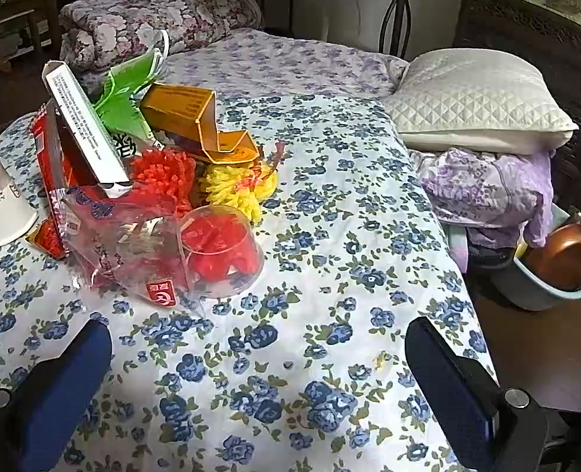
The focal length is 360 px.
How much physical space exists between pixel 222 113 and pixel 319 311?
0.870ft

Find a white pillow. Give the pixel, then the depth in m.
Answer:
(478, 102), 0.492 m

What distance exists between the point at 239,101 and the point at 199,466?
37.5 centimetres

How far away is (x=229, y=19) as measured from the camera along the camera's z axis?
1.31 m

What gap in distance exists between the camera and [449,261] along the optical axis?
0.23 meters

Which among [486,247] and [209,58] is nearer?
[486,247]

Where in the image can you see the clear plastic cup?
(224, 249)

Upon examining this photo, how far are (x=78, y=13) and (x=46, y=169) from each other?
4.241ft

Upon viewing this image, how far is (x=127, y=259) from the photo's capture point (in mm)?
171

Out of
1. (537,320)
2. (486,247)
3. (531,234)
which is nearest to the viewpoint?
(531,234)

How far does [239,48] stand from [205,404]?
1363 millimetres

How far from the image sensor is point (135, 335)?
0.598 ft

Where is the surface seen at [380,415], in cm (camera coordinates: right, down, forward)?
(4.5, 8.7, 15.9)

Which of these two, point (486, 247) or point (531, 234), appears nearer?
point (531, 234)

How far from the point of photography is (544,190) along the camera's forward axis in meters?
0.43

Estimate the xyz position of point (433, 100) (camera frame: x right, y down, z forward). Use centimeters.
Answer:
(24.2, -22.2, 54.4)

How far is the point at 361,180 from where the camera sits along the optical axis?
0.29 meters

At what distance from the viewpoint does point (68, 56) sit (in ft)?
3.51

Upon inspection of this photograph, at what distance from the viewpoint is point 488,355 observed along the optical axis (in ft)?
0.61
